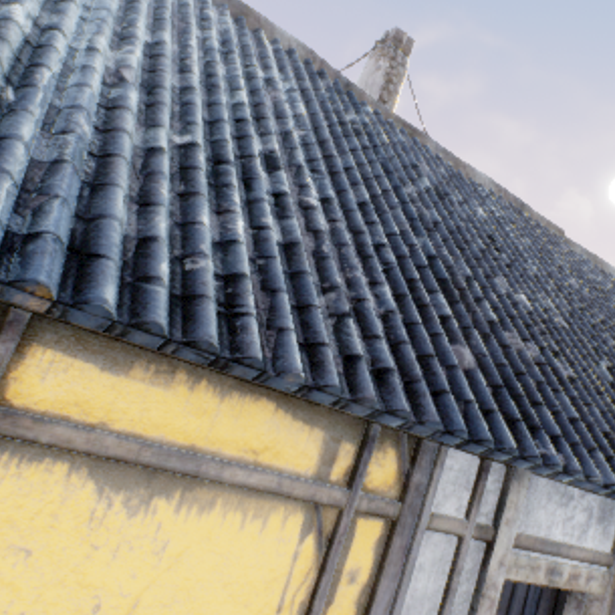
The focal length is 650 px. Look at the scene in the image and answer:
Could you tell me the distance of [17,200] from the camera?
235 cm

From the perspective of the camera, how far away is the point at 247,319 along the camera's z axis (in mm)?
2554

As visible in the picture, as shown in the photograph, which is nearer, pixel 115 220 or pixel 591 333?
pixel 115 220

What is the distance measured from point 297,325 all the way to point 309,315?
82 millimetres

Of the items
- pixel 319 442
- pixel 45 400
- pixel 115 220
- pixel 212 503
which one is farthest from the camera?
pixel 319 442

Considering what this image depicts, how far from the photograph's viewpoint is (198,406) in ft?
9.98

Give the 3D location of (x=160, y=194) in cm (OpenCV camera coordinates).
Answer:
(-60, -49, 281)

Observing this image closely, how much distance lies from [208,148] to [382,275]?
46.3 inches

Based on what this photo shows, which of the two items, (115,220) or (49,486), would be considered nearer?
(115,220)

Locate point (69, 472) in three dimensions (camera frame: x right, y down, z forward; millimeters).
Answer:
(-909, 633, 2808)

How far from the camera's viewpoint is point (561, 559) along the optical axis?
14.4 feet

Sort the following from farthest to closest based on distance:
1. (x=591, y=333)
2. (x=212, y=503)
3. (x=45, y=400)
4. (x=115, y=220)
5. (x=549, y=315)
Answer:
(x=591, y=333), (x=549, y=315), (x=212, y=503), (x=45, y=400), (x=115, y=220)

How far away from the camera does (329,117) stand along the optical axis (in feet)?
17.4

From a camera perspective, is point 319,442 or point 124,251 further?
point 319,442

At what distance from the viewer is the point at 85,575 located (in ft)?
9.43

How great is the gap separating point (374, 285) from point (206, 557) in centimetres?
153

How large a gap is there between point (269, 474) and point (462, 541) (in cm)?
141

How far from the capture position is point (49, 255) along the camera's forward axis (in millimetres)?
2157

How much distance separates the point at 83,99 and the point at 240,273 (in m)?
1.09

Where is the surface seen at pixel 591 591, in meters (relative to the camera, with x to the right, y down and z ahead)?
(2.04, 2.02, 4.55)

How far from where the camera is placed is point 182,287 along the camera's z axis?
2.54 m

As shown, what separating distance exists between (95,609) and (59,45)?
254 centimetres

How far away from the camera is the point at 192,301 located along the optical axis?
247 cm
